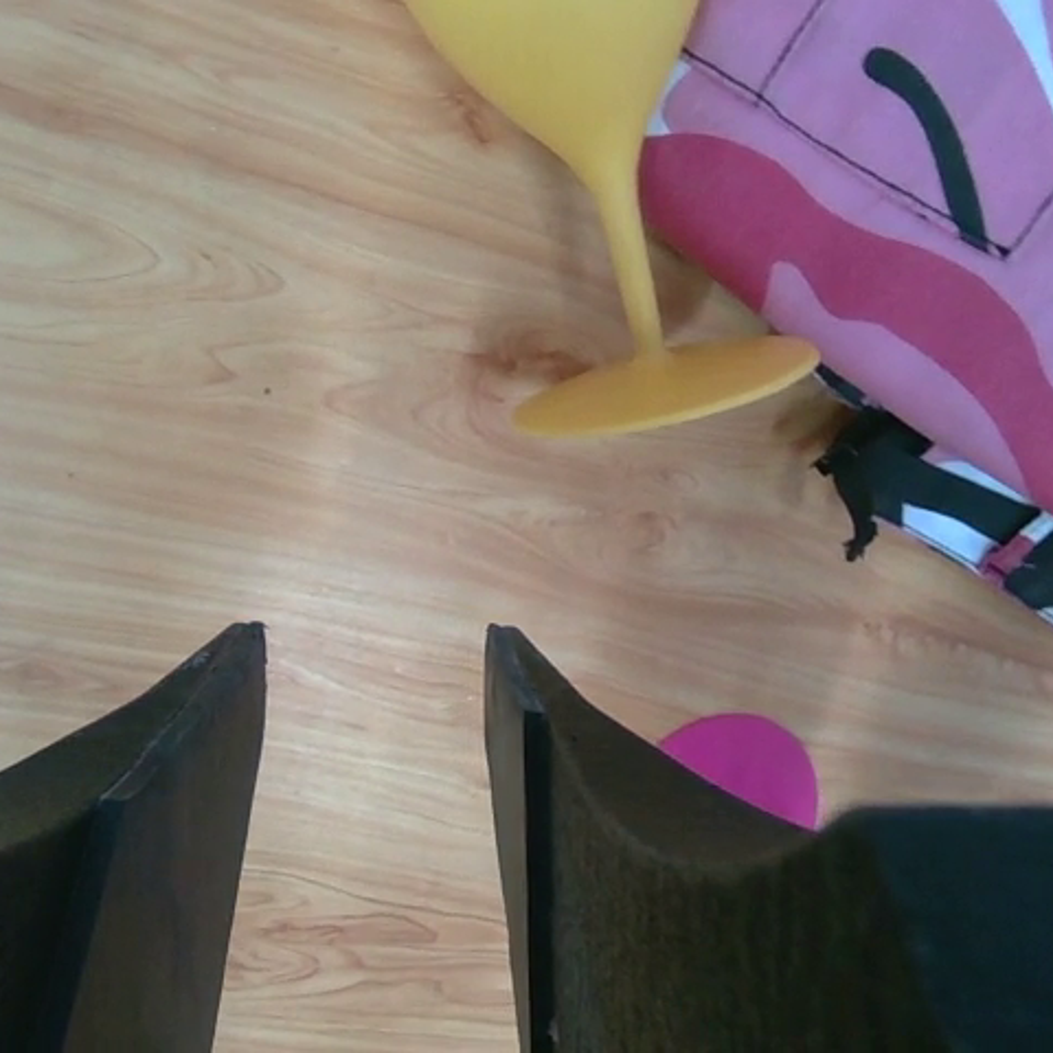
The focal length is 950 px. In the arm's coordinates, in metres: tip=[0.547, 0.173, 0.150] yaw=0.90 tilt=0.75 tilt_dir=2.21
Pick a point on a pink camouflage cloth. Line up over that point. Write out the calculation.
Pink camouflage cloth: at (1010, 191)
Going straight down, the gripper lands at: (293, 530)
Error right in the picture ≈ 0.161 m
Error up in the picture ≈ 0.085 m
Picture right, in the arm's axes = (cos(yaw), sin(yaw)) = (cos(0.90), sin(0.90)) = (0.622, 0.783)
Picture up, in the arm's axes = (-sin(yaw), cos(yaw)) = (-0.783, 0.622)
Move = error right × picture right + error up × picture up = 0.161 × (0.622, 0.783) + 0.085 × (-0.783, 0.622) = (0.034, 0.179) m
Target = tip + move = (0.547, 0.173) + (0.034, 0.179) = (0.581, 0.352) m
Distance to move = √(0.034² + 0.179²) = 0.182 m
Lined up already (within 0.02 m)? 0.182 ≥ 0.02, so no
